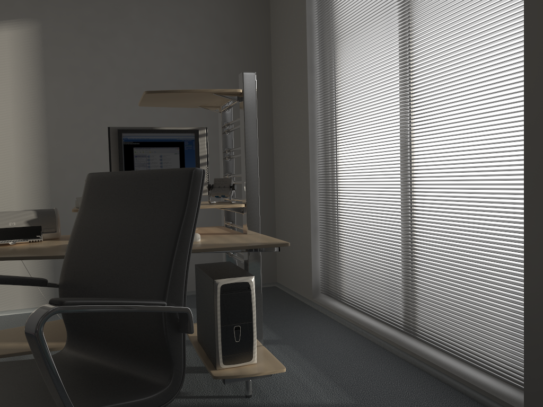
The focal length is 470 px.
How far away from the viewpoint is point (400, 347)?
8.76ft

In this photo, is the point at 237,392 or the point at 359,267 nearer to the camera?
the point at 237,392

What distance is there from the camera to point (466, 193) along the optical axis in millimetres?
2217

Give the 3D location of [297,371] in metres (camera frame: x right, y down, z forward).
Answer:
(0.14, 0.88, 2.47)

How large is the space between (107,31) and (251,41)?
1.26 meters

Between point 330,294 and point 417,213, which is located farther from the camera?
point 330,294

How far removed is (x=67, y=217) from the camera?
386cm

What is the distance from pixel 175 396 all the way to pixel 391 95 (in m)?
2.35

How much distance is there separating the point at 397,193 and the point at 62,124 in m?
2.70

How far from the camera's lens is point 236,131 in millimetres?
4325

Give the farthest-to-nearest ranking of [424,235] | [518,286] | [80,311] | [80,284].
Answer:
[424,235]
[518,286]
[80,284]
[80,311]

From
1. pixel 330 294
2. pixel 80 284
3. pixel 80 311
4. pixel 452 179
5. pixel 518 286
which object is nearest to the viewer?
pixel 80 311

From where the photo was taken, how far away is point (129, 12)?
156 inches

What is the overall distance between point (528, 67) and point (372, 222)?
1404 millimetres

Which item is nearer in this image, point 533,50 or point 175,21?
point 533,50

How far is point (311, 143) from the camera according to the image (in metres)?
3.71

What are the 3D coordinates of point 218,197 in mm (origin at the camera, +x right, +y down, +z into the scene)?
(-279, -32, 2484)

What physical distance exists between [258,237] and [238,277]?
0.22 m

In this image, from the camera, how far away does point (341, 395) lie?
7.18ft

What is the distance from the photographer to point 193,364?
2.60m

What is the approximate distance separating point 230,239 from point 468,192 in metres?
1.14

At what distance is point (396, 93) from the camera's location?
2913mm

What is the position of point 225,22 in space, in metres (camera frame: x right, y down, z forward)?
(-0.41, -1.64, 4.25)
